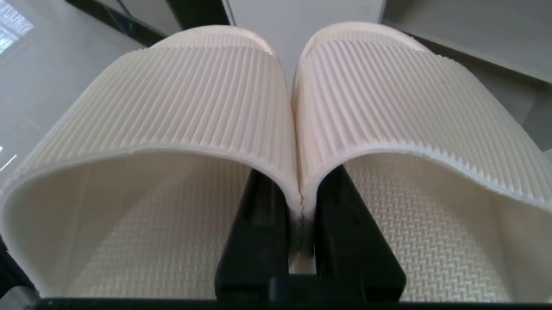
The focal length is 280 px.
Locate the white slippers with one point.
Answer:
[198, 112]

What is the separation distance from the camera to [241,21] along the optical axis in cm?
40.7

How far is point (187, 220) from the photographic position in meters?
0.14

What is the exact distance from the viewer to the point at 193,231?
0.442ft

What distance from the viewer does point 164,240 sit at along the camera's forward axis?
0.13m

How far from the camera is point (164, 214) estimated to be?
0.455 feet
